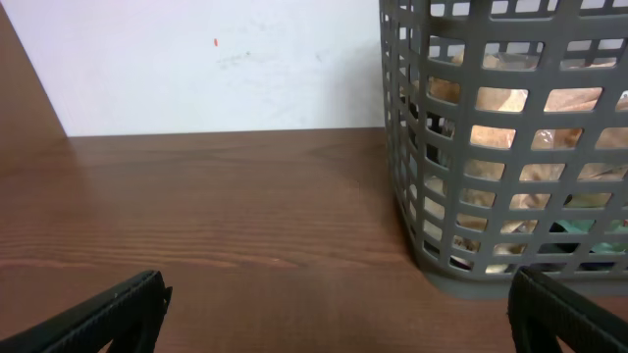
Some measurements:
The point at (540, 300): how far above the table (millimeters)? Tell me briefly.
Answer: It's 180 mm up.
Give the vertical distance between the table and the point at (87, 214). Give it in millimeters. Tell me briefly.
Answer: It's 0 mm up.
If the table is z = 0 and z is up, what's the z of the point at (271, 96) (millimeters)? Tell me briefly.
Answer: Its height is 67 mm.
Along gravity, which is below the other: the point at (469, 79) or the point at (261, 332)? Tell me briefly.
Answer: It's the point at (261, 332).
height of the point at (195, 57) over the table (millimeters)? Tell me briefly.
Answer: It's 144 mm up.
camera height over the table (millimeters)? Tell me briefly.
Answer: The camera is at 248 mm.
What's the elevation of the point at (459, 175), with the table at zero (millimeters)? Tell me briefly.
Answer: Its height is 138 mm.
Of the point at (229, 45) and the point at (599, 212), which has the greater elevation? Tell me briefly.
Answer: The point at (229, 45) is higher.
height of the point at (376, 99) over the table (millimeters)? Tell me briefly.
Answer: It's 55 mm up.
